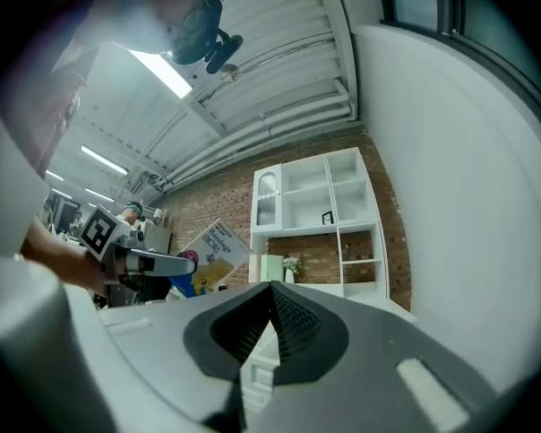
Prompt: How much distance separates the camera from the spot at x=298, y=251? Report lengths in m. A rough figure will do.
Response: 1.24

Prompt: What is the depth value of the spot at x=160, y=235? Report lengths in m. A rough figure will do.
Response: 2.13

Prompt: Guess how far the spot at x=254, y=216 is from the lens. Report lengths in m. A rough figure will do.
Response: 1.19

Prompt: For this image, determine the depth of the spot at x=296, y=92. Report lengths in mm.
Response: 1343

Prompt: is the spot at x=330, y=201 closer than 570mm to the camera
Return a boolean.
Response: false

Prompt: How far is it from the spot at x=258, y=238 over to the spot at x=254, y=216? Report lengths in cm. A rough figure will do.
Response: 21

